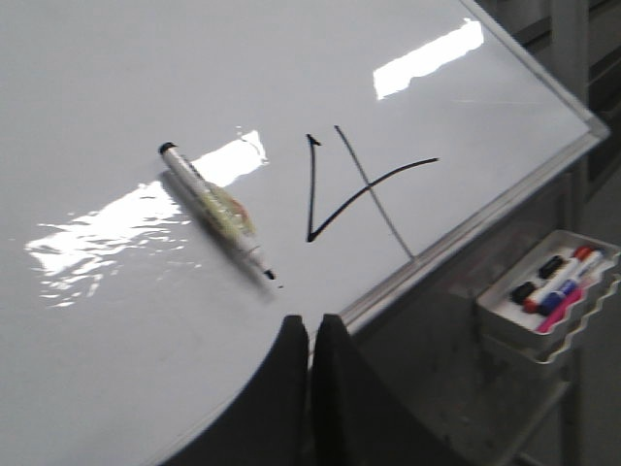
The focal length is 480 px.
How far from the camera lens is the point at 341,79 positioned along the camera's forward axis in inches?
19.01

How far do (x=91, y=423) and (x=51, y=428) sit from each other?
0.021 metres

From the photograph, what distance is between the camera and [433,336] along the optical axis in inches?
20.65

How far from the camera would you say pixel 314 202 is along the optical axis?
40.6 cm

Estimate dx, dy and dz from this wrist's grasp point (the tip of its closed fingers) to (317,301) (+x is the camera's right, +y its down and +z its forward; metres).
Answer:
(0.006, 0.034, 0.249)

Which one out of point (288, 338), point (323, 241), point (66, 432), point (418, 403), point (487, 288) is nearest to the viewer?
point (288, 338)

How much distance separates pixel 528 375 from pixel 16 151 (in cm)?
55.4

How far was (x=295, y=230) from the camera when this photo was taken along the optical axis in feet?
1.272

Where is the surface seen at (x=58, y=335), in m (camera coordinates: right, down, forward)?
(-0.158, 0.076, 0.302)

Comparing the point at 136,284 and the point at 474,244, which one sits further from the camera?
the point at 474,244

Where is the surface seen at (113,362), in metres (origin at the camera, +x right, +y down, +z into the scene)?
(-0.125, 0.094, 0.304)

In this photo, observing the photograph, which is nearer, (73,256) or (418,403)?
(73,256)

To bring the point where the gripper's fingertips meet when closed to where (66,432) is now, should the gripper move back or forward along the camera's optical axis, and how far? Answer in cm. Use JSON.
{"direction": "forward", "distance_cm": 16.4}

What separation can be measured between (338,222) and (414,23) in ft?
0.961

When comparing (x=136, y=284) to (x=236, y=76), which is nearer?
(x=136, y=284)

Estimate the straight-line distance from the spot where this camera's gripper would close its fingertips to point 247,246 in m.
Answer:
0.233

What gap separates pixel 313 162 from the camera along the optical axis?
42.5 cm

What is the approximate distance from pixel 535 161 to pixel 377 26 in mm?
225

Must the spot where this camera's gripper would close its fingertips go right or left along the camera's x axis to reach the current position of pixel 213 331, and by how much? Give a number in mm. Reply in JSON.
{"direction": "left", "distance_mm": 67}

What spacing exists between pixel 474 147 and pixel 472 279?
0.509ft

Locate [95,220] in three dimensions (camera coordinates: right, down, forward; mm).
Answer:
(-153, 5, 342)

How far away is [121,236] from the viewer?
0.342m

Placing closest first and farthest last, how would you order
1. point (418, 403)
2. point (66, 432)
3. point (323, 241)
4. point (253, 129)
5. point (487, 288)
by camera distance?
point (66, 432) < point (323, 241) < point (253, 129) < point (418, 403) < point (487, 288)

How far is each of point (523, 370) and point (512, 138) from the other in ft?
0.868

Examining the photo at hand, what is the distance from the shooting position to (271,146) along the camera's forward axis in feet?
1.374

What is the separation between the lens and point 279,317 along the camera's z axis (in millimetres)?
350

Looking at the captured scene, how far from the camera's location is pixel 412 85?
51.1 cm
